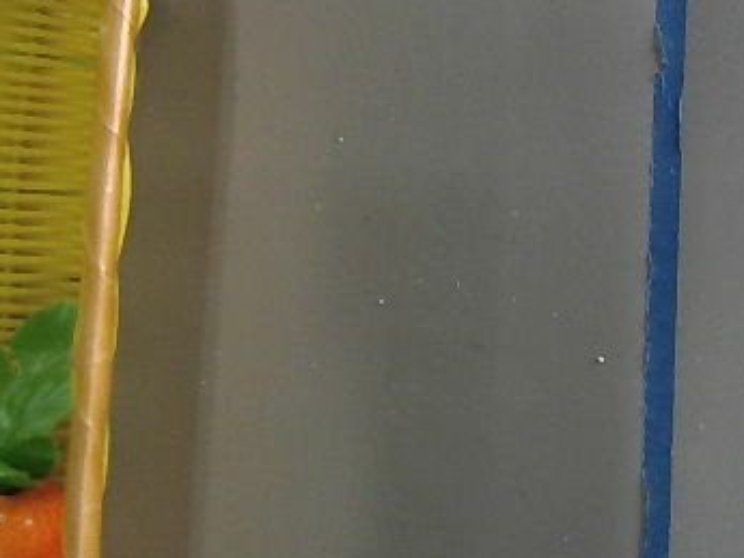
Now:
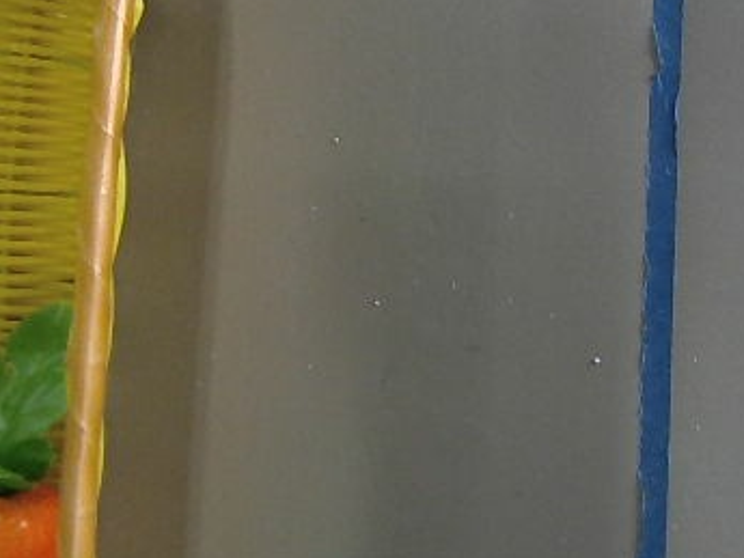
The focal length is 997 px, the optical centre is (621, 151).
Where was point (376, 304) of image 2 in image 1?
[380, 303]
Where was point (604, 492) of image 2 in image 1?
[608, 490]
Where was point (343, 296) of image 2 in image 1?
[347, 295]
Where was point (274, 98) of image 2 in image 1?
[279, 97]
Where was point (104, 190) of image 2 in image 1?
[110, 189]
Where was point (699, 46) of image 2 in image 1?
[703, 45]
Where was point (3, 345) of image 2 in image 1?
[7, 344]
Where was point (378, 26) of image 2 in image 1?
[382, 26]
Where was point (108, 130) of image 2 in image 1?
[114, 129]
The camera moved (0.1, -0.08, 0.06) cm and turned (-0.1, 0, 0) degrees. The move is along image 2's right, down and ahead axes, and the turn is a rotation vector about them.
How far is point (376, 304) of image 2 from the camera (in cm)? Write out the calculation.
Same point in image 1: (380, 303)
Lens distortion: small
Corrected for the turn = (380, 303) rotated by (0.1, 0, 0) degrees = (380, 301)
Shift in x = 380 - 376 = 4 px, too small to triangulate
Estimated depth ≈ 34.1 cm
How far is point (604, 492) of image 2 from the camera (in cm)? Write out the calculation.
Same point in image 1: (608, 490)
Lens distortion: small
Corrected for the turn = (608, 490) rotated by (0.1, 0, 0) degrees = (608, 488)
Shift in x = 608 - 604 = 4 px, too small to triangulate
Estimated depth ≈ 33.3 cm
